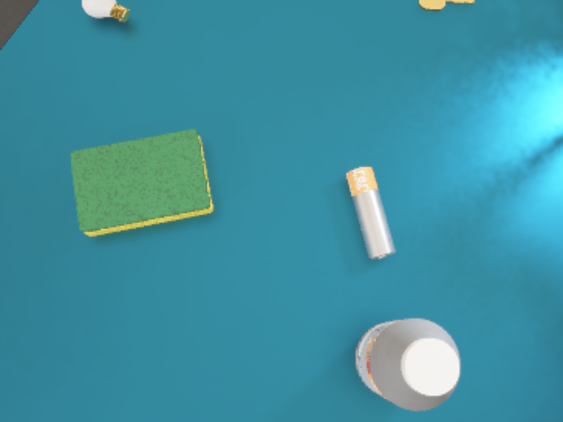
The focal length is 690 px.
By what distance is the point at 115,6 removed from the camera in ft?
1.854

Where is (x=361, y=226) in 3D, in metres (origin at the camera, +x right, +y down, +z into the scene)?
(0.062, 0.012, 0.537)

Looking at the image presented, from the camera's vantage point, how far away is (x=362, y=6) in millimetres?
583

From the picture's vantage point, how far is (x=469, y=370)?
20.83 inches

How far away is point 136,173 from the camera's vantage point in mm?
533

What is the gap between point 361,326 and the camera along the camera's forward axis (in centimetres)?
53.6

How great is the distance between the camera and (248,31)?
1.902 ft

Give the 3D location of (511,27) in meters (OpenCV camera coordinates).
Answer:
(0.199, -0.160, 0.579)

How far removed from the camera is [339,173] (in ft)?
1.828

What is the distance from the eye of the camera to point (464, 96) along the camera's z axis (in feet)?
1.864

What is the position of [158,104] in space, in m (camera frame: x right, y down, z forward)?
(-0.101, -0.088, 0.569)

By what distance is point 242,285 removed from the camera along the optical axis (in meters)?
0.542
